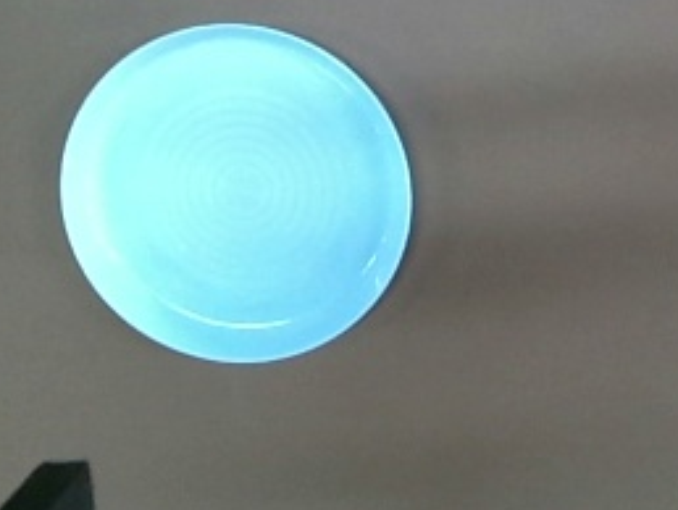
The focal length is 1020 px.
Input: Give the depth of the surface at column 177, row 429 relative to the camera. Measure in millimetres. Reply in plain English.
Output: Along the camera's viewing axis, the surface at column 177, row 429 is 615 millimetres out.
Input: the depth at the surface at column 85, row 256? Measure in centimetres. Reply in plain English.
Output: The surface at column 85, row 256 has a depth from the camera of 57.0 centimetres.
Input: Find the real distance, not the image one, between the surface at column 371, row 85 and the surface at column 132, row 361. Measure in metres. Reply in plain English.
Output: The 3D distance between the surface at column 371, row 85 and the surface at column 132, row 361 comes to 0.210 metres.
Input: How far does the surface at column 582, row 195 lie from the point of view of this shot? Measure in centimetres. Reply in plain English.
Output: From where the picture was taken, the surface at column 582, row 195 is about 54.0 centimetres away.
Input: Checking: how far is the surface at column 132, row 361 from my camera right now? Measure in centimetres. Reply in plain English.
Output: In camera coordinates, the surface at column 132, row 361 has a depth of 60.4 centimetres.
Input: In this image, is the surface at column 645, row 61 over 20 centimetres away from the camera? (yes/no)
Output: Yes.
